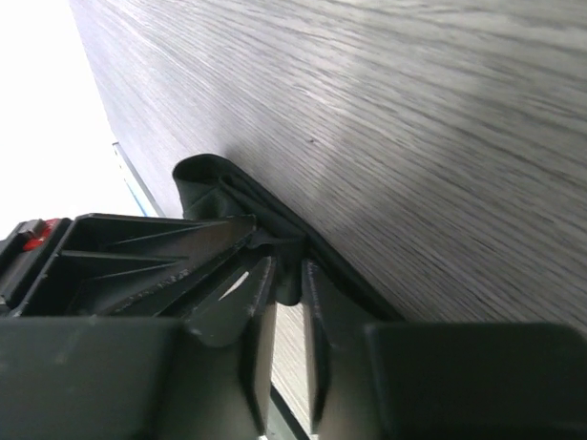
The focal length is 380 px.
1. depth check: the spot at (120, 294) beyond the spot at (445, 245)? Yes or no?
yes
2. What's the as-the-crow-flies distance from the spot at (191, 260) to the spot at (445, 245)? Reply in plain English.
They're about 0.102m apart.
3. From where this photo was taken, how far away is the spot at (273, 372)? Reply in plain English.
That's 0.286m.
